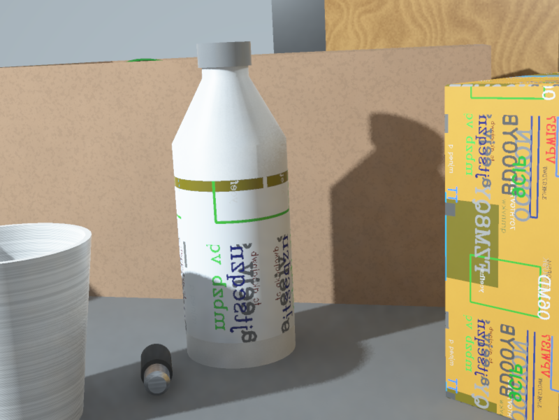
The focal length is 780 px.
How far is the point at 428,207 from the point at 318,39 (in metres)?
1.443

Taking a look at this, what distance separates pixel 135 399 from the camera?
403mm

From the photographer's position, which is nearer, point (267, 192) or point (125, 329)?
point (267, 192)

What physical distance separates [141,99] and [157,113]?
1.5 cm

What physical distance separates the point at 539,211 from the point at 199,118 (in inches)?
7.26

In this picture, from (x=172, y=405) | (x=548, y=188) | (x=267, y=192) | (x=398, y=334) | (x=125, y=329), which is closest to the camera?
(x=548, y=188)

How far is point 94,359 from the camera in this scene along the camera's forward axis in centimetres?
46.0

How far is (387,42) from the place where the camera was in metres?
0.919

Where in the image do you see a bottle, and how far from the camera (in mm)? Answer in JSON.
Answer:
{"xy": [233, 218], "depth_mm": 419}

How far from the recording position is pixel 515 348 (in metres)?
0.354

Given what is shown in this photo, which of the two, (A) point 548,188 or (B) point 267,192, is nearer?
(A) point 548,188

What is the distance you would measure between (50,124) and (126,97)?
0.063 metres

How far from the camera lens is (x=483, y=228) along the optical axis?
35.6cm

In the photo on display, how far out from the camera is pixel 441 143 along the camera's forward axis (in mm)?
500

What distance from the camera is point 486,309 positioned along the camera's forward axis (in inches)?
14.25

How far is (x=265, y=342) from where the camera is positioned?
0.438 meters

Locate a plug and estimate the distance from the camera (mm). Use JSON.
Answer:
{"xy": [156, 369], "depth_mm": 402}

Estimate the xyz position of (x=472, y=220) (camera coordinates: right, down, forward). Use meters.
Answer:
(0.089, 0.005, 0.359)

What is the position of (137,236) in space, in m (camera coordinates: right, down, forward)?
(-0.103, 0.019, 0.563)
